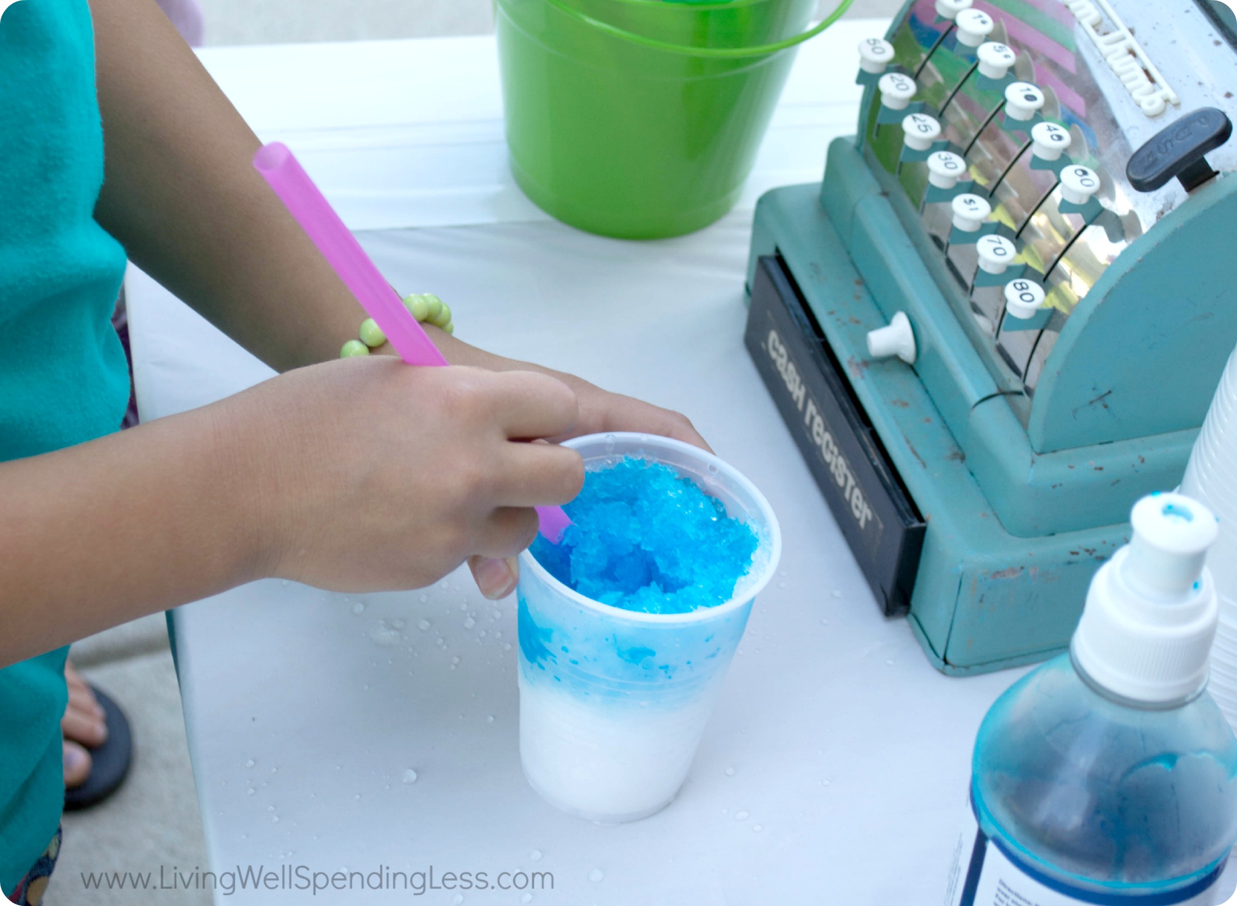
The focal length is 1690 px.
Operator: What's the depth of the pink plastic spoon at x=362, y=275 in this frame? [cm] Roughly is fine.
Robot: approximately 47 centimetres
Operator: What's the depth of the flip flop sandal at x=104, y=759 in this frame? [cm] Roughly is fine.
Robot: approximately 91 centimetres
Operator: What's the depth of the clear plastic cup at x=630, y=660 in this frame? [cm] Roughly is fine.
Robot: approximately 49 centimetres
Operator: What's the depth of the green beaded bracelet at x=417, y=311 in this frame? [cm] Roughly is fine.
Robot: approximately 60 centimetres
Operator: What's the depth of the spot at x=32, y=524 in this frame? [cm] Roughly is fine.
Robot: approximately 48 centimetres
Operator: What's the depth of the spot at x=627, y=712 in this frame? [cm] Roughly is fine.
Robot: approximately 51 centimetres
